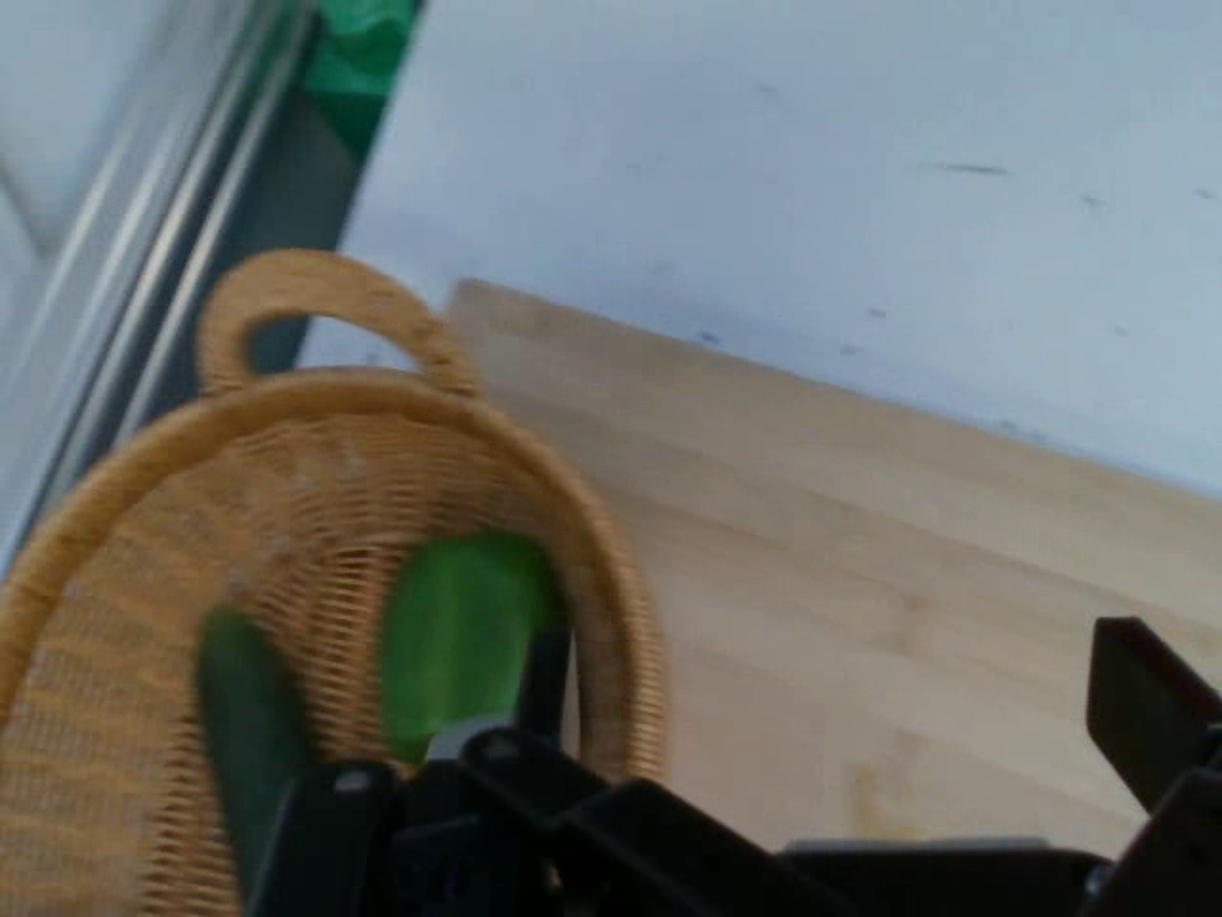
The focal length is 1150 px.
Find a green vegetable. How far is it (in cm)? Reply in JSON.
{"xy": [461, 629], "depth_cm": 38.6}
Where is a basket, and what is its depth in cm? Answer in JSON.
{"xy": [571, 518], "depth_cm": 41.0}
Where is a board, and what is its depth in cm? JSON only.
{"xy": [862, 572], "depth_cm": 43.0}
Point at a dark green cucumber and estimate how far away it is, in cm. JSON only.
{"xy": [249, 738], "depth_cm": 42.5}
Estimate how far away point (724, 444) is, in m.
0.463
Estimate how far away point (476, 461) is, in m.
0.449
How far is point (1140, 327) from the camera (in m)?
0.441
